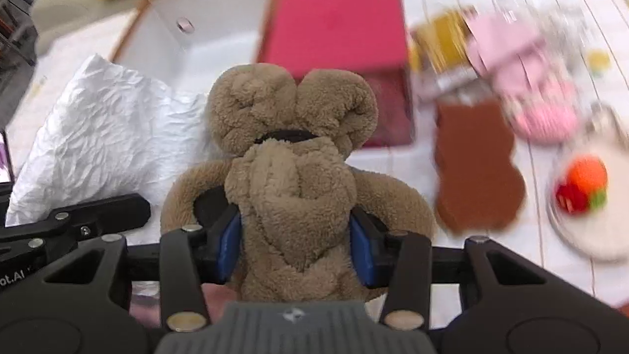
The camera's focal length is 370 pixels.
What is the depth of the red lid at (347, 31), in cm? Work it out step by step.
Actual size ≈ 12.1 cm
Edge pixels: (267, 41), (404, 24)
Size in the image = √((404 - 267)² + (41 - 24)²) = 138 px
Distance from the camera = focal length · actual size / size in the image = 370 · 12.1 / 138 = 32.4 cm
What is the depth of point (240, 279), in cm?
12.5
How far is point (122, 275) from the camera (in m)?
0.075
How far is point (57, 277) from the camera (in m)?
0.066
